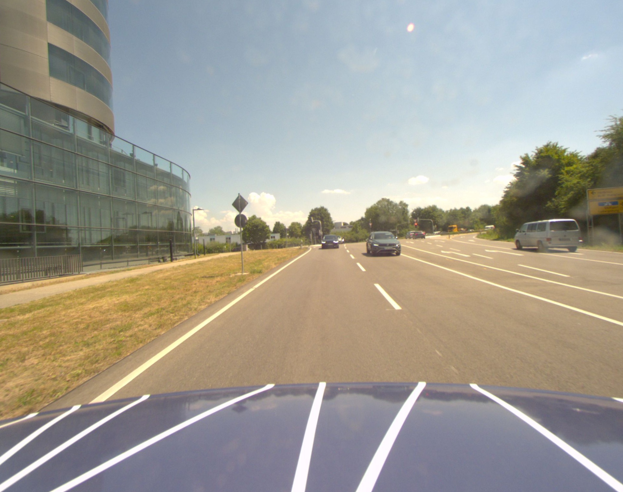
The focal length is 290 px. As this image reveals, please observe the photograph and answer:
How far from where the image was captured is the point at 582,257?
44.3ft

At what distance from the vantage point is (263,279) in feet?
37.1

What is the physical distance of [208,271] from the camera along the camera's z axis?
15286mm

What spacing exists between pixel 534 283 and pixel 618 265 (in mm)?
5714

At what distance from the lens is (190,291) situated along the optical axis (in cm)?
1014

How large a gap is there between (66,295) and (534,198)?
151 feet

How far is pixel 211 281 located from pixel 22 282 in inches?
328

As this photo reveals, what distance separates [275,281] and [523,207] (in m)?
42.7

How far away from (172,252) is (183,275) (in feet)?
39.3

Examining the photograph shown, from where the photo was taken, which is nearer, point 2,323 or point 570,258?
point 2,323

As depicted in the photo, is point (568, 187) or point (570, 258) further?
point (568, 187)

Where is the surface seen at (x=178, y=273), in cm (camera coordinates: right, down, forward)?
(-677, 138, 1540)

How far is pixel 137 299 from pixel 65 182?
13.6 meters

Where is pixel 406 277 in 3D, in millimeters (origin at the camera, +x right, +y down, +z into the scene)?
(3381, 1101, 10261)

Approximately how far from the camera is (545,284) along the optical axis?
809 cm

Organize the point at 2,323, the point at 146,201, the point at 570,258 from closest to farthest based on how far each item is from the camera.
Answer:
the point at 2,323 → the point at 570,258 → the point at 146,201

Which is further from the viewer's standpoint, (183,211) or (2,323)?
(183,211)

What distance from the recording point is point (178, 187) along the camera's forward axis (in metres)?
28.4

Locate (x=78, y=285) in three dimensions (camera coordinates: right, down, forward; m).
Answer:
(-10.42, 1.75, 13.72)

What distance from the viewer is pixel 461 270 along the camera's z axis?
36.6 feet

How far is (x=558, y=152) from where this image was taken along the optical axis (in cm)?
3251

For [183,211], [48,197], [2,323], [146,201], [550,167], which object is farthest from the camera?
[550,167]

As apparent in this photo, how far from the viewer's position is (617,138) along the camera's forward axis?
22.2 meters
